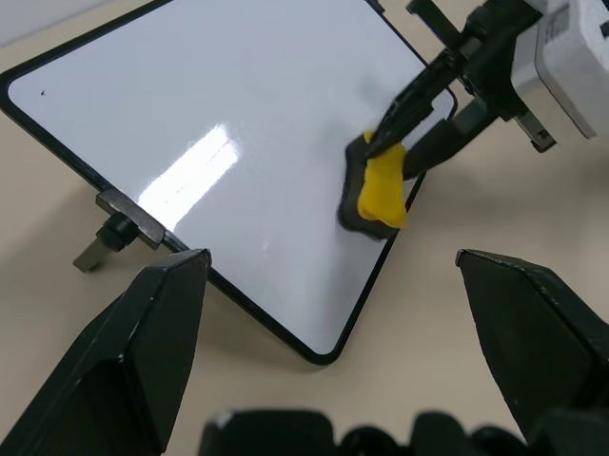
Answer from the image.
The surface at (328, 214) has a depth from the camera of 7.1 in.
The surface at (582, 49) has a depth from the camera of 4.8 in.
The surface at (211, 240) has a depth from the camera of 5.8 in.
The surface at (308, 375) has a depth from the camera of 7.5 in.
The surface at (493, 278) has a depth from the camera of 3.4 in.
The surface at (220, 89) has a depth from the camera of 6.8 in.
